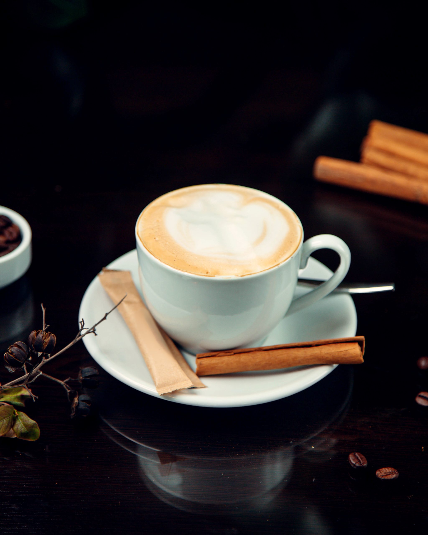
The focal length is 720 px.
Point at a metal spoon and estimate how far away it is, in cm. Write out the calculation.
Position in the image: (351, 286)
Edge pixels: (297, 283), (395, 288)
Size in the image = sqrt((395 - 297)^2 + (288 - 283)^2) = 98 px
True size: about 6.0 cm
Distance from the camera = focal length * true size / size in the image = 720 * 6.0 / 98 = 44.1 cm
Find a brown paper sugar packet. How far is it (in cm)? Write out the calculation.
Position in the image: (149, 335)
Edge pixels: (104, 268), (182, 388)
Size in the image = sqrt((182 - 104)^2 + (388 - 268)^2) = 143 px
True size: about 7.8 cm
Distance from the camera = focal length * true size / size in the image = 720 * 7.8 / 143 = 39.3 cm
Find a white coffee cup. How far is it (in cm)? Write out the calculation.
Position in the image: (231, 297)
Edge pixels: (151, 311), (345, 274)
Size in the image = sqrt((345 - 151)^2 + (311 - 274)^2) = 197 px
True size: about 10.4 cm
Distance from the camera = focal length * true size / size in the image = 720 * 10.4 / 197 = 38.0 cm
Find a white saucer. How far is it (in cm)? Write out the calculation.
Position in the image: (218, 386)
Edge pixels: (85, 343), (352, 335)
Size in the image = sqrt((352 - 85)^2 + (343 - 335)^2) = 267 px
True size: about 14.5 cm
Distance from the camera = focal length * true size / size in the image = 720 * 14.5 / 267 = 39.1 cm
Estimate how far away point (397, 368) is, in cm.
42.4
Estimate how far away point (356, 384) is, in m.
0.41
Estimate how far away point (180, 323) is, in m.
0.39
